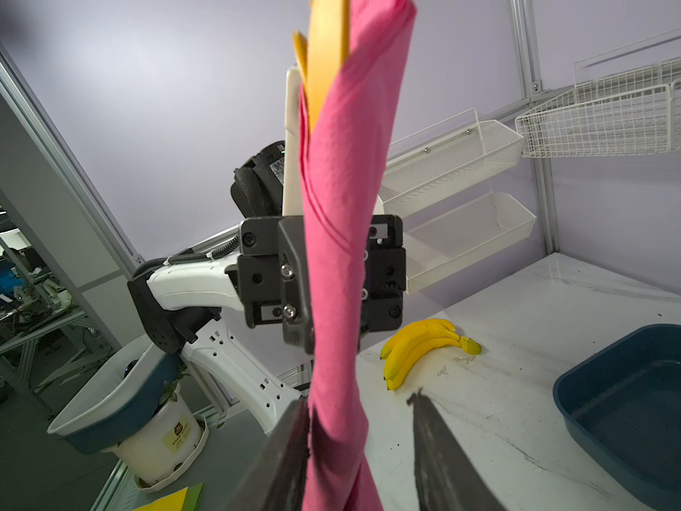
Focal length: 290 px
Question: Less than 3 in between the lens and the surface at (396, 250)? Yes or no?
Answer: no

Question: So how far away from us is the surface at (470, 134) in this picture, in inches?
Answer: about 26.6 in

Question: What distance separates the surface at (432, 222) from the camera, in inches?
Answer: about 28.6 in

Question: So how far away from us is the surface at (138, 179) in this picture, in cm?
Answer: about 62.6 cm

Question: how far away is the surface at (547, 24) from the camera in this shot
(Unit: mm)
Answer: about 594 mm

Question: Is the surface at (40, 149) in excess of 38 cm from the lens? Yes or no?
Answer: yes

